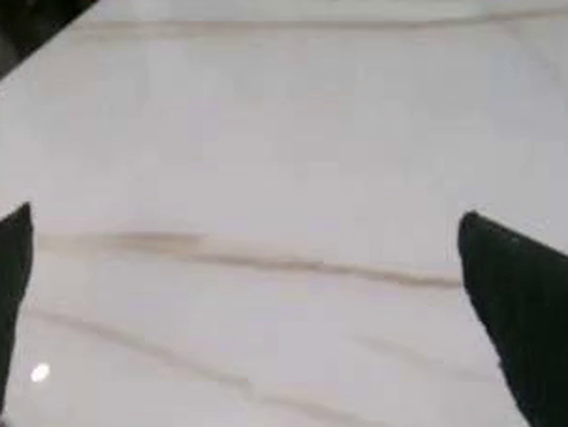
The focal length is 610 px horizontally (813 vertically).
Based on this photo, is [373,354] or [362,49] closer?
[373,354]

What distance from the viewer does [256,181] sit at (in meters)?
0.559

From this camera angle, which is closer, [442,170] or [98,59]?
[442,170]

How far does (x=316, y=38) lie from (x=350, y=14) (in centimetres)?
4.8

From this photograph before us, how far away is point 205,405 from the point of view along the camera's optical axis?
408 mm

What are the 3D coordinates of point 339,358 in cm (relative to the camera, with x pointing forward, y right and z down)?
(40.9, 3.4, 7.1)

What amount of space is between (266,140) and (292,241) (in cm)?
12.8

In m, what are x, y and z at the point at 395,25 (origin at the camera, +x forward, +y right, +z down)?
(0.675, 0.113, -0.149)

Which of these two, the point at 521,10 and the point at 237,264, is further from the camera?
the point at 521,10

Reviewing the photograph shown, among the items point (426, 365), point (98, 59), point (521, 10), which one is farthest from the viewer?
point (98, 59)

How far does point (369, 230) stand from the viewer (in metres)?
0.481

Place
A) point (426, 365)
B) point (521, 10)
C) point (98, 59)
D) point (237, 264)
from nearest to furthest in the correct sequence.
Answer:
point (426, 365) < point (237, 264) < point (521, 10) < point (98, 59)

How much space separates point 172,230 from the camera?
54.3 centimetres

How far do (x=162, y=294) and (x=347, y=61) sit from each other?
0.283m

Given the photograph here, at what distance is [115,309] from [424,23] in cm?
38.5

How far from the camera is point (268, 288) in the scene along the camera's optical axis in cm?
46.7

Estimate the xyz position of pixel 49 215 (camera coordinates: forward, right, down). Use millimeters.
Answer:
(611, -247, 1)

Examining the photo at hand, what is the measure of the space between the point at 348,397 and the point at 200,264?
6.65 inches

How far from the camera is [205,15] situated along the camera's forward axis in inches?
33.01

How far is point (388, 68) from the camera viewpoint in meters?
0.624

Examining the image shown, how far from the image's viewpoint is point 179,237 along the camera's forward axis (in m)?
0.535

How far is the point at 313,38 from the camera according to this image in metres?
0.707

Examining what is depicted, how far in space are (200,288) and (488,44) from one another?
12.76 inches
